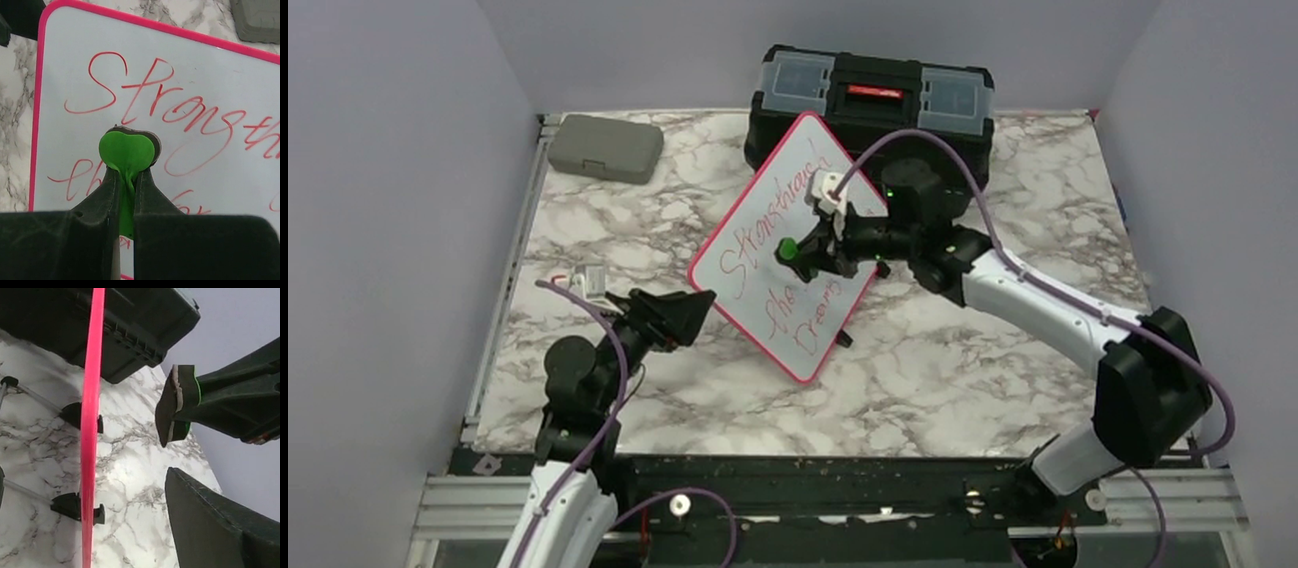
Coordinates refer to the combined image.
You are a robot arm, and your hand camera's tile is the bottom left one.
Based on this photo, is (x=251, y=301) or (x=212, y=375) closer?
(x=212, y=375)

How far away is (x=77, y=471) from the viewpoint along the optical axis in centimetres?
44.2

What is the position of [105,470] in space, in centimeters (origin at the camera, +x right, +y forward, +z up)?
(-5.3, 49.8, -6.4)

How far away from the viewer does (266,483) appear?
84.4cm

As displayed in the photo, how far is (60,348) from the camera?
0.538 meters

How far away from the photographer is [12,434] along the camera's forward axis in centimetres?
37.9

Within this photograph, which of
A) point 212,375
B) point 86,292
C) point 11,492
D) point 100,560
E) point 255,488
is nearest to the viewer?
point 212,375

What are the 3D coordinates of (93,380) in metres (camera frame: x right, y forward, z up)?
(-0.020, 0.138, 0.020)

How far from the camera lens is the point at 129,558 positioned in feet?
1.440

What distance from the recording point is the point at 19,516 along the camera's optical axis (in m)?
0.328

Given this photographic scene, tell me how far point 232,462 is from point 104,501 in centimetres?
51.8

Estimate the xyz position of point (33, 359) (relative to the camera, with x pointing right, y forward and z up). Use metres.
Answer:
(-0.164, 0.487, 0.105)

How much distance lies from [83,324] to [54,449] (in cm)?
20.3

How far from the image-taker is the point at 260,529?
8.4 cm

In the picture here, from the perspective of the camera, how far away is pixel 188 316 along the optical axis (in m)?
0.568

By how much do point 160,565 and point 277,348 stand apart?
35.4 centimetres

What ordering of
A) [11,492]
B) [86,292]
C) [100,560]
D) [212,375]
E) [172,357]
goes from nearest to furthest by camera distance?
[212,375]
[11,492]
[100,560]
[86,292]
[172,357]

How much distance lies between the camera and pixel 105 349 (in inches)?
21.56

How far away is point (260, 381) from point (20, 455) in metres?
0.265

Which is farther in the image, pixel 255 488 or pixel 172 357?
pixel 172 357

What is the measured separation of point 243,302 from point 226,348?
4.84 inches

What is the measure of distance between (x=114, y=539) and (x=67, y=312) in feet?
1.067

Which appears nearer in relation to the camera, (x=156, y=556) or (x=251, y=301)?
(x=156, y=556)
